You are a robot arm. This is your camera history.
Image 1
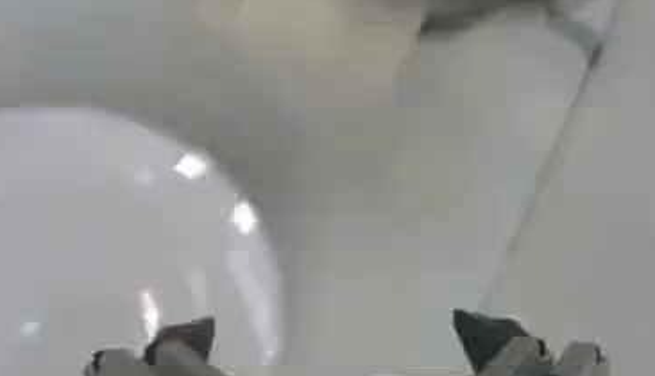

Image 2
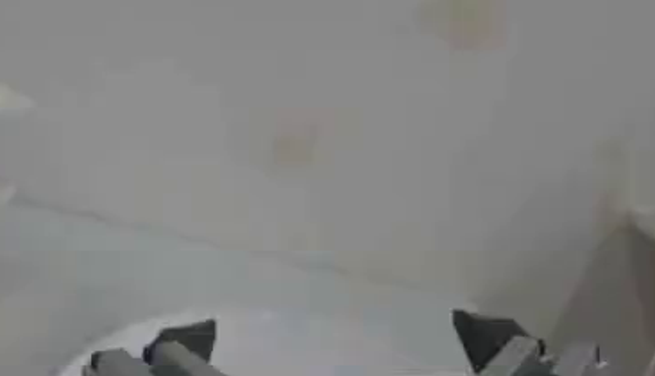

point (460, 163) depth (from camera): 676 mm
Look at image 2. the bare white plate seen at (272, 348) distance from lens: 494 mm
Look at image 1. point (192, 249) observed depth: 431 mm
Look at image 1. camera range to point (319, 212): 479 mm
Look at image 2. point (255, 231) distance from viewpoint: 701 mm
